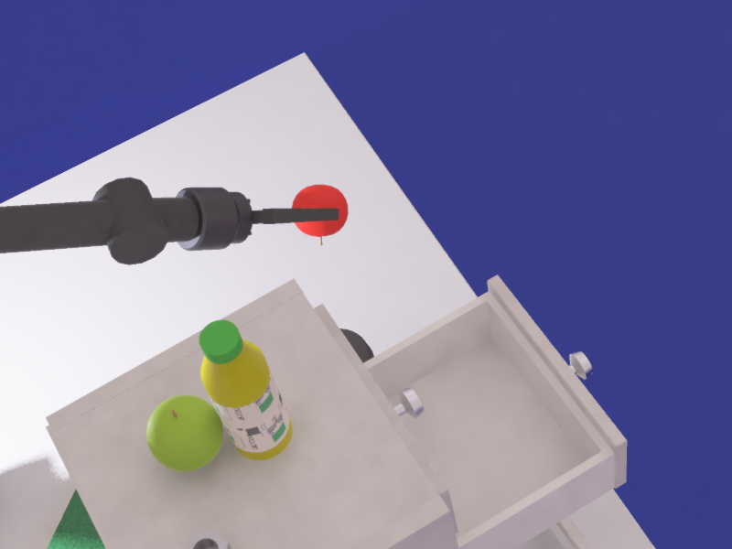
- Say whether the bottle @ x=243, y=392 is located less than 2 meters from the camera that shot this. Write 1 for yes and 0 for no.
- 1
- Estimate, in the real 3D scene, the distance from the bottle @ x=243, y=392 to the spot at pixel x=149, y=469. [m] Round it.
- 0.15 meters
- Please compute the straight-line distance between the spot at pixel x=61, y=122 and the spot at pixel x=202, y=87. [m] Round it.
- 0.35 meters
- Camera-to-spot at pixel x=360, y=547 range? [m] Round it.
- 1.11 meters
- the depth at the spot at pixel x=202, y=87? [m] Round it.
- 3.41 meters
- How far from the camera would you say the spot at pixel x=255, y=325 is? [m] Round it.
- 1.23 meters
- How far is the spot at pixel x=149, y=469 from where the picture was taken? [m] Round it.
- 1.17 meters
